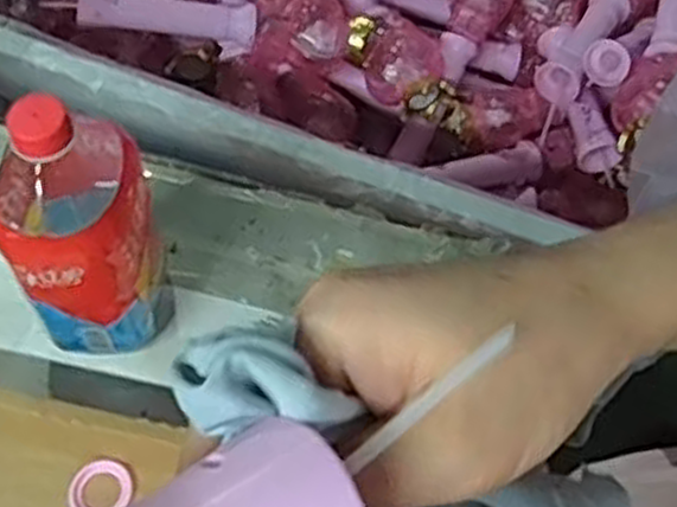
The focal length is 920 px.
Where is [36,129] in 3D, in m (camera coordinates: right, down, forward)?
(-0.153, -0.064, 0.472)

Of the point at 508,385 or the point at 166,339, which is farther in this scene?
the point at 166,339

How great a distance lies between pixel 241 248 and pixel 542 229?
0.233 metres

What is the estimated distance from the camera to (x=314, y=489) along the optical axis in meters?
0.198

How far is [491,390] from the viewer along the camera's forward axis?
22.5 centimetres

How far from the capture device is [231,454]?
0.209m

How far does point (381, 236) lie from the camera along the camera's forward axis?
0.689 metres

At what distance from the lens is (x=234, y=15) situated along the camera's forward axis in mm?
984

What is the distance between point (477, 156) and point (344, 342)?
82.8cm

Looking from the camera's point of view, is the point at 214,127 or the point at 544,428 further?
the point at 214,127

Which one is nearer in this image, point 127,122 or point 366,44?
point 127,122

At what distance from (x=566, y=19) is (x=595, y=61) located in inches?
4.40

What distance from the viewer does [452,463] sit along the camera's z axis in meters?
0.225

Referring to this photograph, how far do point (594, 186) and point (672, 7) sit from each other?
0.234 meters

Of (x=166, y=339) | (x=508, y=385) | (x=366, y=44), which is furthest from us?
(x=366, y=44)

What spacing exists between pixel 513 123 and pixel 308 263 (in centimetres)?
45.6

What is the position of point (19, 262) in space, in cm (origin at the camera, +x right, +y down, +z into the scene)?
(-17.6, 0.3, 52.4)

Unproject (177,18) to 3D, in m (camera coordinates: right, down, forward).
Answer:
(-0.171, -0.251, 0.969)

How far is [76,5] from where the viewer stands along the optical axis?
0.942 m

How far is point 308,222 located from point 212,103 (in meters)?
0.149

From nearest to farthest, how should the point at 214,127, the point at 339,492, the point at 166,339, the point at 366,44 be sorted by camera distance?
the point at 339,492, the point at 166,339, the point at 214,127, the point at 366,44

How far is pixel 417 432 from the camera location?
8.84 inches

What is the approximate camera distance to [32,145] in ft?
1.552
